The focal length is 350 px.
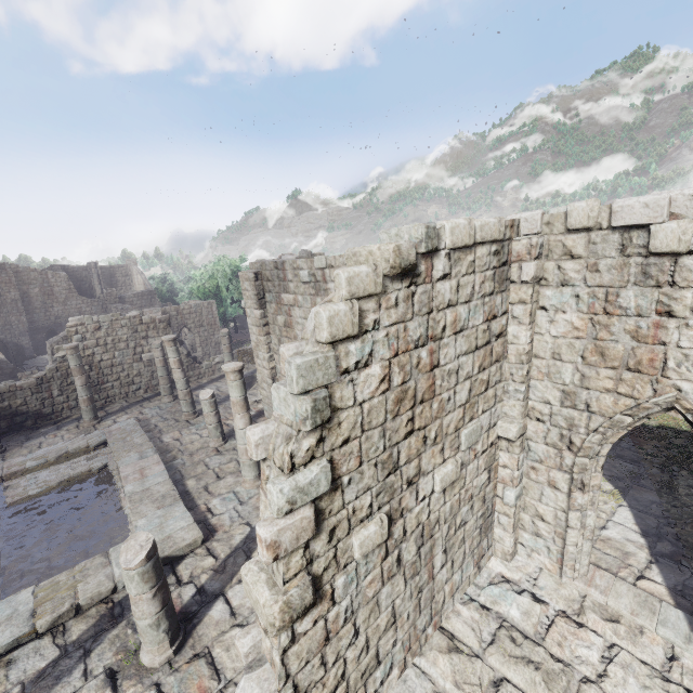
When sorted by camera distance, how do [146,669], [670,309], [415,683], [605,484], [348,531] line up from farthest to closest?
1. [605,484]
2. [146,669]
3. [415,683]
4. [670,309]
5. [348,531]

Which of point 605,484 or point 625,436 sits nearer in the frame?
point 605,484

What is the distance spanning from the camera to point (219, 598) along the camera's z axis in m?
7.23

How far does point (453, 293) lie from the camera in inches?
198

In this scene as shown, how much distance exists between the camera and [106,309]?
45094 mm

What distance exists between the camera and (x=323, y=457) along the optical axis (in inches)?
155

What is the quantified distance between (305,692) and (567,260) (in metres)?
7.02

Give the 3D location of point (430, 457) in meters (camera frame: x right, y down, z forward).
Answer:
(1.29, 1.71, 5.33)

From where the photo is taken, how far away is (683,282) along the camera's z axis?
4.57 m

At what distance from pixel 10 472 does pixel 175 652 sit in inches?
444

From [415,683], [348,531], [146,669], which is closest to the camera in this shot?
[348,531]

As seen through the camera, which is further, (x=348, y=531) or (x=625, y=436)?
(x=625, y=436)

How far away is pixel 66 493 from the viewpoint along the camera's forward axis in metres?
11.8

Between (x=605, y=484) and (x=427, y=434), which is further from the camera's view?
(x=605, y=484)

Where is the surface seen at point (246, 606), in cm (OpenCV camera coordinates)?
(-202, 526, 700)

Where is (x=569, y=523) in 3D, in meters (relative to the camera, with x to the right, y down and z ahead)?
(4.07, 3.24, 6.34)

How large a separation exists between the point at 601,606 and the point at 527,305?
5598mm

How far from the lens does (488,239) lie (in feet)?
17.5

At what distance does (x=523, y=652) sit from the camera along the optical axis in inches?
225

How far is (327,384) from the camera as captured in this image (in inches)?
152

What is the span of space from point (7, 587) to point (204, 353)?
27.1 m

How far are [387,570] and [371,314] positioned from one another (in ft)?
12.2

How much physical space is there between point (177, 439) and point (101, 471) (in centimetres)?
270
